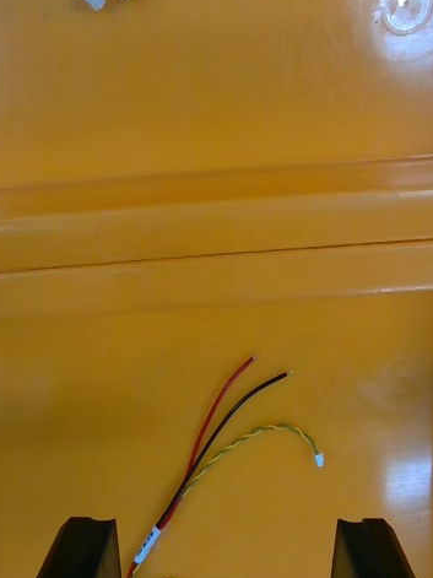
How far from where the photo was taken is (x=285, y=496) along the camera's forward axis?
0.24 m

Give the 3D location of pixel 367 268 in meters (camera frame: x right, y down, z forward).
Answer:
(0.045, -0.006, 0.143)

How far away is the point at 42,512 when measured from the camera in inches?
9.35

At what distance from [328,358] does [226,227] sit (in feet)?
0.34

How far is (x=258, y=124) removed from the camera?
19.2 centimetres

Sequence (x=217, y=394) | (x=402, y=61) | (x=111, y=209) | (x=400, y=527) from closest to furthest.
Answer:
(x=111, y=209) → (x=402, y=61) → (x=217, y=394) → (x=400, y=527)

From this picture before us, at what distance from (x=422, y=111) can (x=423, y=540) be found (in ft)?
0.69

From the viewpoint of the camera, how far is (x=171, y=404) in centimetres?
22.3

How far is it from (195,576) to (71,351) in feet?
0.45

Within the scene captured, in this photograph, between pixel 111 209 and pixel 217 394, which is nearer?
pixel 111 209

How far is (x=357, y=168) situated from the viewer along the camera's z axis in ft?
0.63

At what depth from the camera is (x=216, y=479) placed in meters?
0.23

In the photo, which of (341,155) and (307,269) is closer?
(307,269)

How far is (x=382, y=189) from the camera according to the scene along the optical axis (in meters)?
0.14

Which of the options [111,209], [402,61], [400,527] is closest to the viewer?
[111,209]

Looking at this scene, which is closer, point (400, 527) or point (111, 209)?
point (111, 209)

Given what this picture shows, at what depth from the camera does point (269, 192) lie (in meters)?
0.15

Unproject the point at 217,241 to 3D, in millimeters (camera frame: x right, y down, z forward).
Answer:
(0, -14, 140)

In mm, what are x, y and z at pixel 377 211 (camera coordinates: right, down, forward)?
(46, -22, 138)

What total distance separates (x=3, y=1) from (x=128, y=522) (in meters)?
0.23

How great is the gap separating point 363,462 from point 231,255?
0.485ft

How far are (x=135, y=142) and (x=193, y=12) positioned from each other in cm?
5.2

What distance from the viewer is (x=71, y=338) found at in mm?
213
